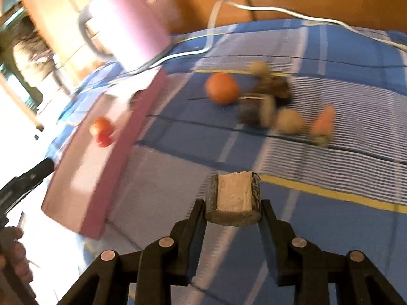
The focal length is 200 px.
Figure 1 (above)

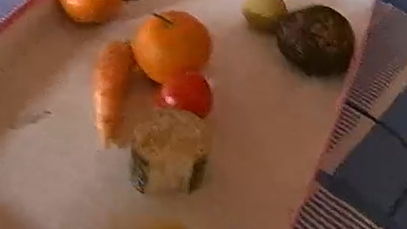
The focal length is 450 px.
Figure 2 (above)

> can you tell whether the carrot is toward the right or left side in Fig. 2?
left
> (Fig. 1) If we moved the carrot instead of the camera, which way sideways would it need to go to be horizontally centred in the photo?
left
